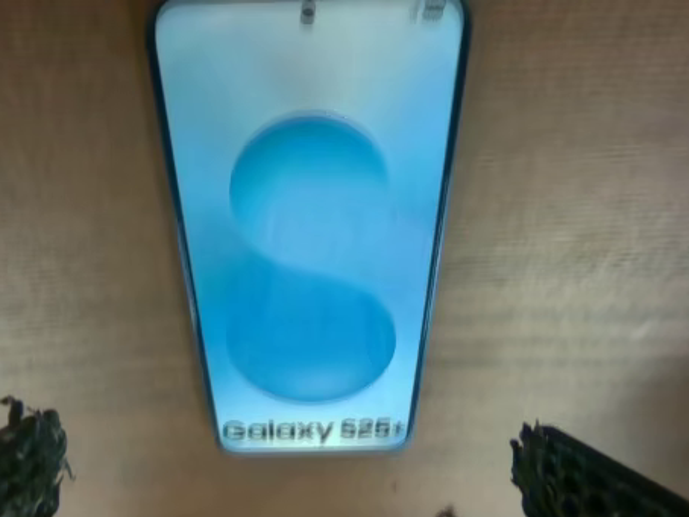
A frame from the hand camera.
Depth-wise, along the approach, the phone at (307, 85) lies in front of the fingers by 5.8 cm.
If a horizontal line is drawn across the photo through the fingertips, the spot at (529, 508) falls below it.
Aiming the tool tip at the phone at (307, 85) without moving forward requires 0.3 cm right and 6.1 cm up.
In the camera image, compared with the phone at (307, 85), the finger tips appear lower.
